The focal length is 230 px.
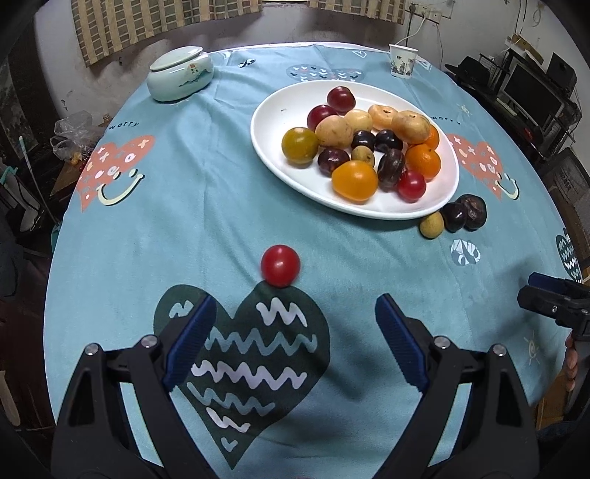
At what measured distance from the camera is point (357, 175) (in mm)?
188

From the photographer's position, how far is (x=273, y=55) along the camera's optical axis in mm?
428

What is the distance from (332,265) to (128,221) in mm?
215

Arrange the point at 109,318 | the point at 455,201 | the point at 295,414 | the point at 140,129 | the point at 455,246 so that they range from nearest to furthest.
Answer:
the point at 295,414 < the point at 109,318 < the point at 455,246 < the point at 455,201 < the point at 140,129

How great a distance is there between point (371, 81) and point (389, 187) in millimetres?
310

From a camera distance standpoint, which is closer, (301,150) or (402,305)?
(402,305)

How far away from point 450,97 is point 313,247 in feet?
1.71

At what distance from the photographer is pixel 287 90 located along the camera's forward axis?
10.68 inches

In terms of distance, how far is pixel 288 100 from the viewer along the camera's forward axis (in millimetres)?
276

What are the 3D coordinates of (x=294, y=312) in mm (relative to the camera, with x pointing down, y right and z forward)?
(60, 0, 164)

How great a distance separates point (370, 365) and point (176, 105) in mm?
454

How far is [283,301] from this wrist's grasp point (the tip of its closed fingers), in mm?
42

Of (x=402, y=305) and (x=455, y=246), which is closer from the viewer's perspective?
(x=402, y=305)

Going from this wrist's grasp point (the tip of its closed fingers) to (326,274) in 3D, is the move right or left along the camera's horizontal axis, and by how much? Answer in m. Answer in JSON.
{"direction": "right", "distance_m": 0.026}

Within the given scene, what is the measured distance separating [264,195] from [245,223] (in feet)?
0.12

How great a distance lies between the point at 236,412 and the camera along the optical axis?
0.12 m

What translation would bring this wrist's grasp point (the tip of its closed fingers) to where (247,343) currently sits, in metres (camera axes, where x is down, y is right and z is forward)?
(0.046, -0.035, 0.021)

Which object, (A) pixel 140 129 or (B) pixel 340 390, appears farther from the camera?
(A) pixel 140 129

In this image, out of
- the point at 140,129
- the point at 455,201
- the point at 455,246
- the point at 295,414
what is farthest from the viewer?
the point at 140,129

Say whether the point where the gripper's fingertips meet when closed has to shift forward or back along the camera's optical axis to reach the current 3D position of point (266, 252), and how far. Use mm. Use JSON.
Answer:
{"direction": "forward", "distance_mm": 39}

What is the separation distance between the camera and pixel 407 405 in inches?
4.88

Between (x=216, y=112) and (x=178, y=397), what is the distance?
0.35 m

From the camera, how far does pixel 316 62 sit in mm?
407

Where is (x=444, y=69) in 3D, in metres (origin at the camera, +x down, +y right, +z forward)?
(-1.015, 0.923, 0.890)

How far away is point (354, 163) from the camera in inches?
7.54

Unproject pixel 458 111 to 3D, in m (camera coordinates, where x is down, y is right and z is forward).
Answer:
(-0.267, 0.356, 0.342)

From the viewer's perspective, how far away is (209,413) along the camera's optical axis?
0.399ft
